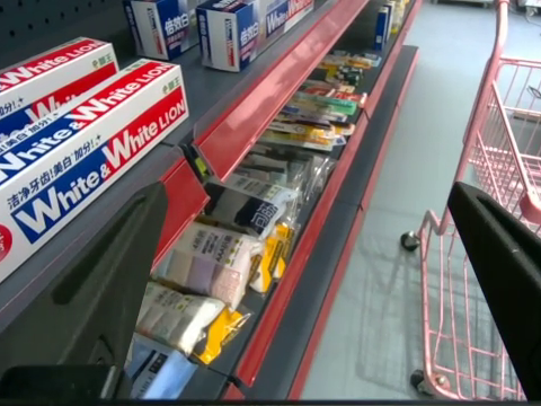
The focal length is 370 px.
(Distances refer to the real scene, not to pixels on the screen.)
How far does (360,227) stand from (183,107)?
112.8cm

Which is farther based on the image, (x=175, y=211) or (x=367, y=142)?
(x=367, y=142)

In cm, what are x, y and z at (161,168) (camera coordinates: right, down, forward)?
(-7.6, -2.4, 26.4)

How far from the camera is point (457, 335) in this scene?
1.11 meters

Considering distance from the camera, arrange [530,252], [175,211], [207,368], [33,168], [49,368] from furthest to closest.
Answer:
[207,368]
[175,211]
[33,168]
[530,252]
[49,368]

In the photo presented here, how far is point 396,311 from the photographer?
1191 millimetres

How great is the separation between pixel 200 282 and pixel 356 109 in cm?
73.4

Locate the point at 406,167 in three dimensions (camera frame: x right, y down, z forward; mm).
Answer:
(628, -162, 1696)

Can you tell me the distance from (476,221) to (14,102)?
0.967 feet

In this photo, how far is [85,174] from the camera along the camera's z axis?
22.7 cm

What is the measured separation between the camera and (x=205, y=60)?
1.239 feet

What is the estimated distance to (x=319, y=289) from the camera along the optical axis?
1109 mm

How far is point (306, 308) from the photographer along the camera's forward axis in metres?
1.07

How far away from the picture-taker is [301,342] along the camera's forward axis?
3.291 ft

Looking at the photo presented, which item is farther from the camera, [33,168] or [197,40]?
[197,40]

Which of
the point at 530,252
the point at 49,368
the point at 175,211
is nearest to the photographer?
the point at 49,368

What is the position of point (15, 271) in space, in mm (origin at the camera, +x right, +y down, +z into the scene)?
(-134, 36, 199)

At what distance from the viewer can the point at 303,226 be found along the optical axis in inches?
31.20

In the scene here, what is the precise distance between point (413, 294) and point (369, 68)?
0.80 m

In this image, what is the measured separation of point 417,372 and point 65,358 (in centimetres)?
113.6

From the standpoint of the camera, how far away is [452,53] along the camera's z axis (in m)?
2.60

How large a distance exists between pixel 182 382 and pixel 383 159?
128.7 centimetres

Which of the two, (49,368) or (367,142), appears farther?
(367,142)
